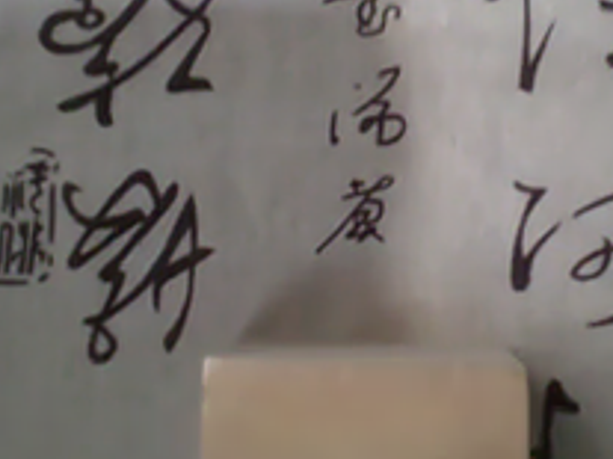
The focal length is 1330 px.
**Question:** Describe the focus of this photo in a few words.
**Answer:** Soft and slightly blurry

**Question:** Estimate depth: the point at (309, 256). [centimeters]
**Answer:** 30.5 cm.

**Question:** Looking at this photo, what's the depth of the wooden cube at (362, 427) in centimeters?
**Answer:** 24.8 cm.

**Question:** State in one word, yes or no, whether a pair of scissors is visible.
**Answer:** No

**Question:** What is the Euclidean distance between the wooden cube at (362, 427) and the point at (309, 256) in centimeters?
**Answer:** 6.5 cm.

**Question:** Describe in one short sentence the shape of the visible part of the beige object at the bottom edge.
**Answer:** It looks like a rectangular block with slightly rounded corners.

